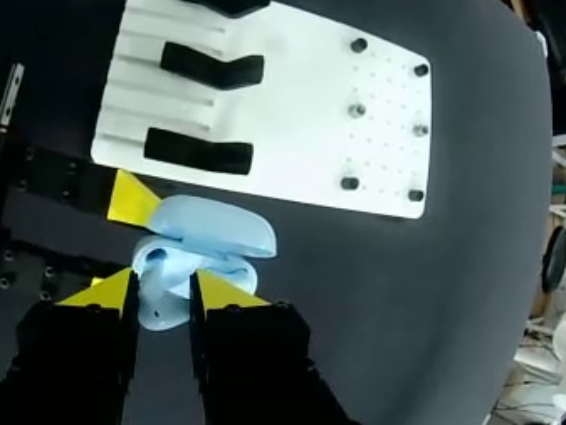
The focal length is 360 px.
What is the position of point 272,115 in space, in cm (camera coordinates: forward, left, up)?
(26.4, 0.6, 7.3)

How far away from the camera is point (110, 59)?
0.22 m

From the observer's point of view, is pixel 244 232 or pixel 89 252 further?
pixel 89 252

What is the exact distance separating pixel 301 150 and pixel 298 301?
122 millimetres

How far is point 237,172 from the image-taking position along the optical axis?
8.79 inches

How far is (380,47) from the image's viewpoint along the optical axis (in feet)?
1.00

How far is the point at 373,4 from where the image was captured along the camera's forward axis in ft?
1.00

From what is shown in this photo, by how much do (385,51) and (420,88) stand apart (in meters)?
0.05

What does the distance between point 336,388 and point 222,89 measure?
29.2 cm

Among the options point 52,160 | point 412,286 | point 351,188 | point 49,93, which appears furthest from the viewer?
point 412,286

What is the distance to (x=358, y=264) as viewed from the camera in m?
0.31

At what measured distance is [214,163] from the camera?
0.744 ft

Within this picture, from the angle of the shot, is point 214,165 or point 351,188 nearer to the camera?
point 214,165

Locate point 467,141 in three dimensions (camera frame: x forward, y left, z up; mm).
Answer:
(367, -218, 67)

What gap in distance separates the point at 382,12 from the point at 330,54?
9.4cm

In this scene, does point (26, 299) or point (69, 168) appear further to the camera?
point (26, 299)

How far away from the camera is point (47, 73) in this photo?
19.9cm

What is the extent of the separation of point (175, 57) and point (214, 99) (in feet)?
0.15

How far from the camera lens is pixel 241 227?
128mm

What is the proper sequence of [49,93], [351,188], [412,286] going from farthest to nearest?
[412,286], [351,188], [49,93]

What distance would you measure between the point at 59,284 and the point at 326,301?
0.22 metres

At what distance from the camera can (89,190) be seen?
0.410 feet

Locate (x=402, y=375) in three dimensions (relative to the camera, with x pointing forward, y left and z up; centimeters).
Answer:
(35.6, -14.4, -18.3)
